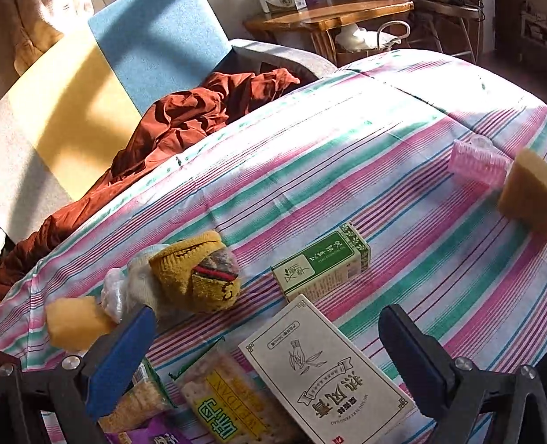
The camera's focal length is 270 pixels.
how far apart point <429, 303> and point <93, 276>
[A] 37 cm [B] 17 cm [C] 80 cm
A
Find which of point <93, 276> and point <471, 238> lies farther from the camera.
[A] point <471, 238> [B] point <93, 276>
B
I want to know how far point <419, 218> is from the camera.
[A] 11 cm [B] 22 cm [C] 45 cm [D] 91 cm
B
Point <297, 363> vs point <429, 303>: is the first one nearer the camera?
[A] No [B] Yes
B
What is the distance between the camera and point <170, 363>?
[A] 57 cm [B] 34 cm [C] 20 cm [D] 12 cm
C
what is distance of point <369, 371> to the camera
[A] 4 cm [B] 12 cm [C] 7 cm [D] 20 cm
B
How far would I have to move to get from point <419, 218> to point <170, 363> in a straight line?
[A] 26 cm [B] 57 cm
A
